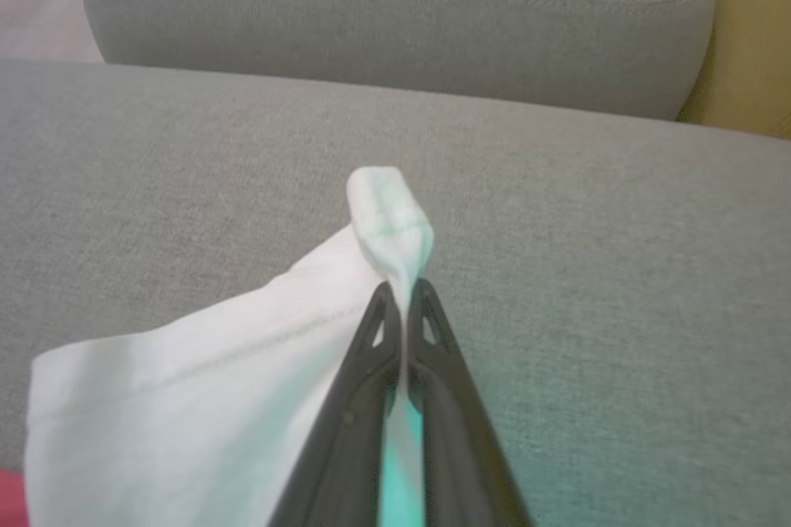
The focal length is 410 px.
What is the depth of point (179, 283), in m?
0.153
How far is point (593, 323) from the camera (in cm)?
14.5
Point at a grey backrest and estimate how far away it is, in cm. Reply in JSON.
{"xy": [398, 10], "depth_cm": 32.0}
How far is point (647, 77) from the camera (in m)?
0.332
